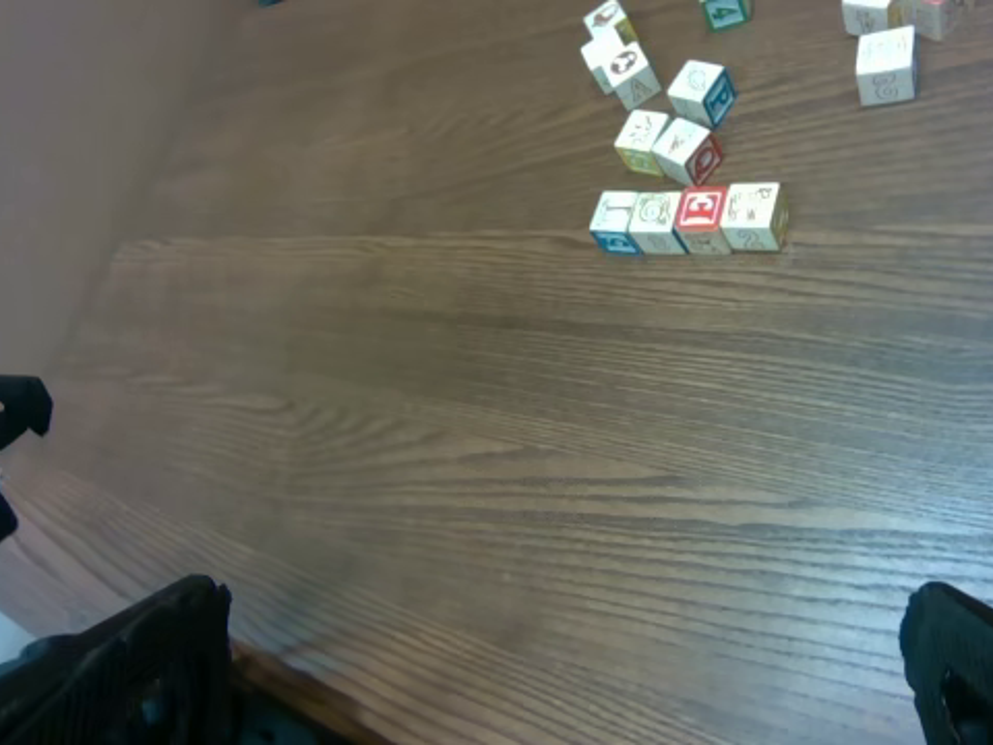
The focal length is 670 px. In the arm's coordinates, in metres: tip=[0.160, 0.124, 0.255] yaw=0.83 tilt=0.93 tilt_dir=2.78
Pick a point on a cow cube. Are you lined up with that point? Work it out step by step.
Cow cube: at (702, 92)
Spot straight below the gripper: (838, 648)
Error right in the image ≈ -0.035 m
Error up in the image ≈ 0.341 m
Image right, in the arm's axes = (cos(yaw), sin(yaw)) = (cos(0.83), sin(0.83)) = (0.675, 0.738)
Image up, in the arm's axes = (-sin(yaw), cos(yaw)) = (-0.738, 0.675)
Move = error right × image right + error up × image up = -0.035 × (0.675, 0.738) + 0.341 × (-0.738, 0.675) = (-0.275, 0.204) m
Target = tip + move = (0.160, 0.124) + (-0.275, 0.204) = (-0.115, 0.328) m
Length of the move = √((-0.275)² + 0.204²) = 0.342 m
Lined up (within 0.02 m)? 0.342 ≥ 0.02, so no
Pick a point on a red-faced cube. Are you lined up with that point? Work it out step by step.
Red-faced cube: at (702, 197)
Spot straight below the gripper: (838, 648)
Error right in the image ≈ -0.040 m
Error up in the image ≈ 0.256 m
Image right, in the arm's axes = (cos(yaw), sin(yaw)) = (cos(0.83), sin(0.83)) = (0.675, 0.738)
Image up, in the arm's axes = (-sin(yaw), cos(yaw)) = (-0.738, 0.675)
Move = error right × image right + error up × image up = -0.040 × (0.675, 0.738) + 0.256 × (-0.738, 0.675) = (-0.216, 0.143) m
Target = tip + move = (0.160, 0.124) + (-0.216, 0.143) = (-0.056, 0.267) m
Length of the move = √((-0.216)² + 0.143²) = 0.259 m
Lined up (within 0.02 m)? 0.259 ≥ 0.02, so no
